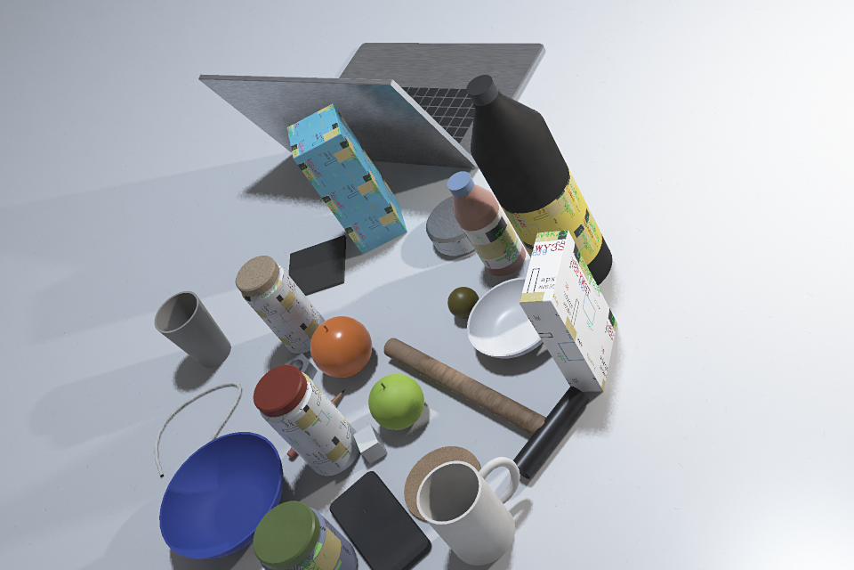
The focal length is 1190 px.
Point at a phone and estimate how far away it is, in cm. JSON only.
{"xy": [380, 525], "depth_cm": 133.5}
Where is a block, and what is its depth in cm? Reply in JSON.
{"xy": [370, 443], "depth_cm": 139.3}
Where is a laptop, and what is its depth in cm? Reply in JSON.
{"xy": [385, 102], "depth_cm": 154.0}
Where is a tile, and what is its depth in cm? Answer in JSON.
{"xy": [318, 265], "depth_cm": 166.4}
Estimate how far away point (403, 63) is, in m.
1.87
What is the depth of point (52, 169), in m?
2.16
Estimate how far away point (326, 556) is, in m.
1.27
